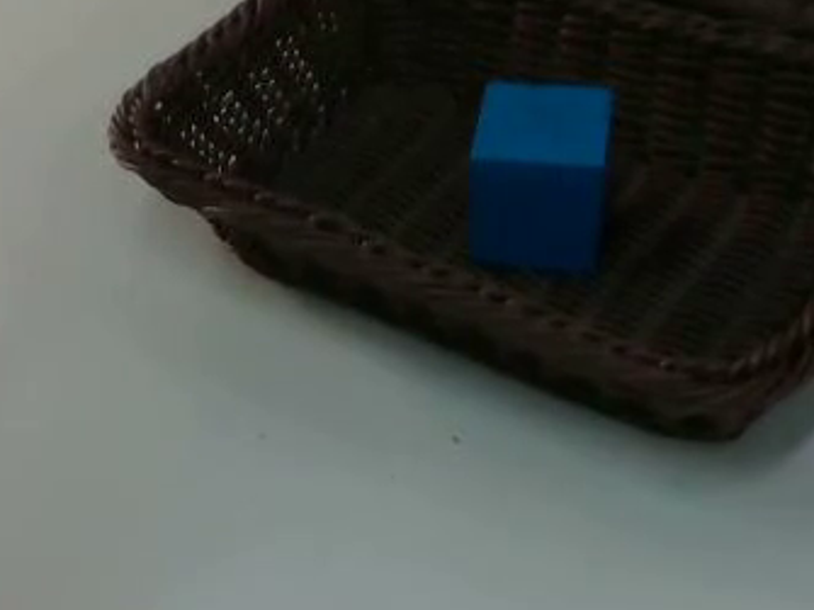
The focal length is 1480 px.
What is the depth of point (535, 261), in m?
0.57
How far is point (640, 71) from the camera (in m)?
0.61
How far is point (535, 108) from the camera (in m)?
0.56
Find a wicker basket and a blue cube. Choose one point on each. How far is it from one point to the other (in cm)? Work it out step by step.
Wicker basket: pixel (783, 164), depth ≈ 59.0 cm
Blue cube: pixel (540, 149), depth ≈ 54.3 cm
Offset across the image ≈ 10.1 cm
Depth offset = 59.0 - 54.3 = 4.7 cm
Total distance = √(offset across the image² + depth offset²) = √(10.1² + 4.7²) = 11.1 cm
